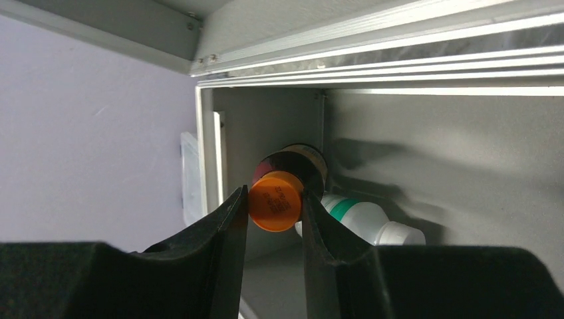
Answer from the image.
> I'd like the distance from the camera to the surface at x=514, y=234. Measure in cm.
approx. 15.7 centimetres
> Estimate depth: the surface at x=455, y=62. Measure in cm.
approx. 6.2 centimetres
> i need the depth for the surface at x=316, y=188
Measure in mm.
approx. 179 millimetres
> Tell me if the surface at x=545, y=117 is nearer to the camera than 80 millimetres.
no
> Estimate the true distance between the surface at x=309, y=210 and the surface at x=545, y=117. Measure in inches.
approx. 5.1 inches
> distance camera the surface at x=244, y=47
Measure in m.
approx. 0.139 metres
